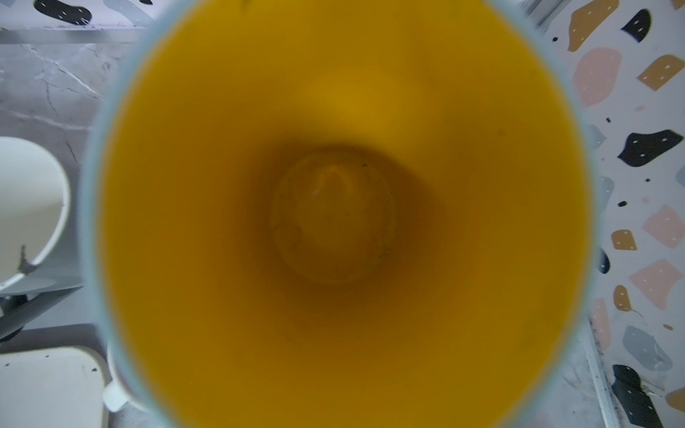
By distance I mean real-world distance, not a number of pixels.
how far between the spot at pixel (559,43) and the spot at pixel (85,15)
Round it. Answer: 57 centimeters
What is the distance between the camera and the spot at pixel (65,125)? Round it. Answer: 24 centimeters
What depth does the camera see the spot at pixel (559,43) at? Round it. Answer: 31 centimeters
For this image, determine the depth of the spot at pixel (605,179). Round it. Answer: 27 centimeters
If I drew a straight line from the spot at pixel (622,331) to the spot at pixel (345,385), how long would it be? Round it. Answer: 39 centimeters
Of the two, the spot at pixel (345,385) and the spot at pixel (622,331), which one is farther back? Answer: the spot at pixel (622,331)
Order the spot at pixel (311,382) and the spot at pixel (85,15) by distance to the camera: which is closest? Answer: the spot at pixel (311,382)
